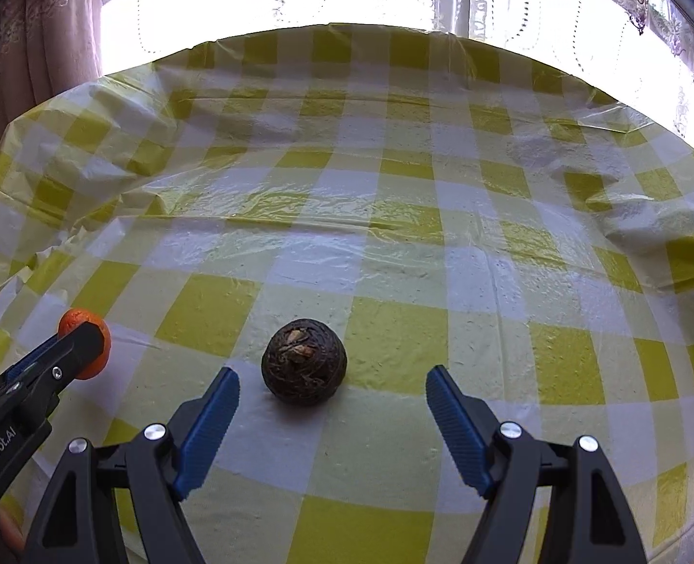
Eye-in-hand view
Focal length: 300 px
**Question:** At what distance from the camera does pixel x=215, y=538 appear in mm?
**Answer:** roughly 82 millimeters

**Question:** Pixel x=419, y=441 and pixel x=126, y=224: which is further from the camera?
**Answer:** pixel x=126, y=224

**Question:** Along the viewing direction, how far away is the round table at pixel x=383, y=247 in mm?
**Answer:** roughly 205 millimeters

